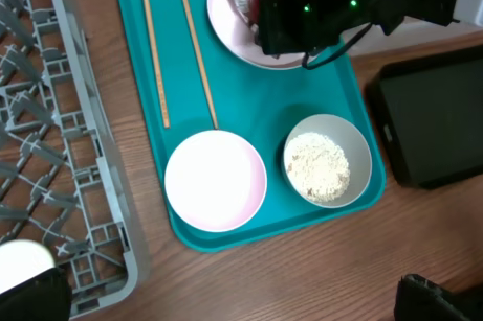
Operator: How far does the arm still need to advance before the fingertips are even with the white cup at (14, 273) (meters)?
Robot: Roughly 0.147 m ahead of the tips.
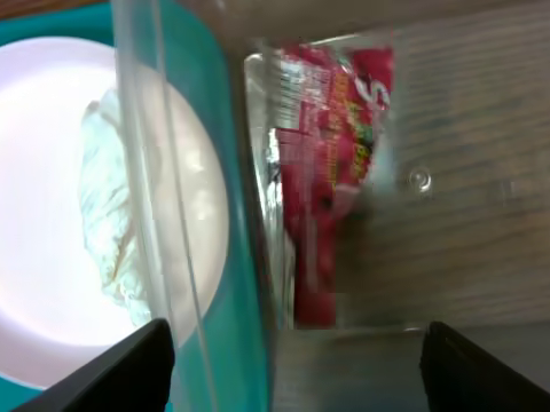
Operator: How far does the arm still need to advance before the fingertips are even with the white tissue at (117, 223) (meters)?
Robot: Roughly 0.106 m ahead of the tips.
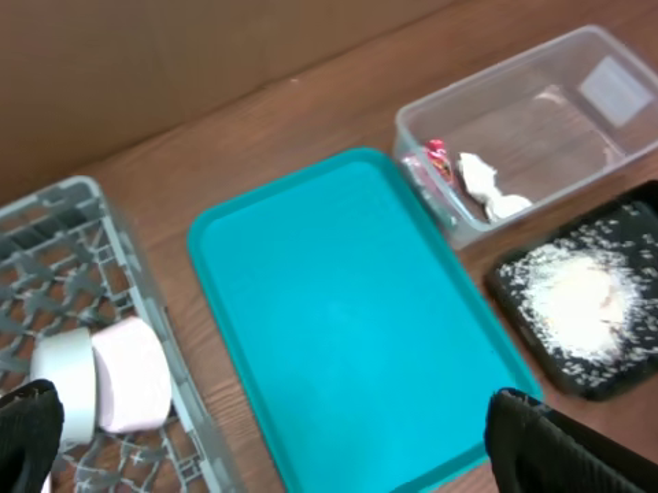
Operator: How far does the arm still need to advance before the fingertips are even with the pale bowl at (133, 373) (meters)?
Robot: Roughly 0.255 m ahead of the tips.
